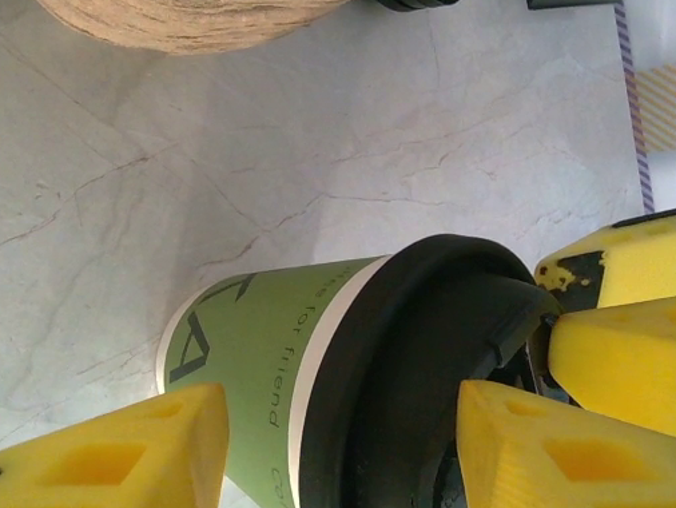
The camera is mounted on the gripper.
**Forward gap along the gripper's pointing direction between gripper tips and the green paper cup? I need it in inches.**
0.8 inches.

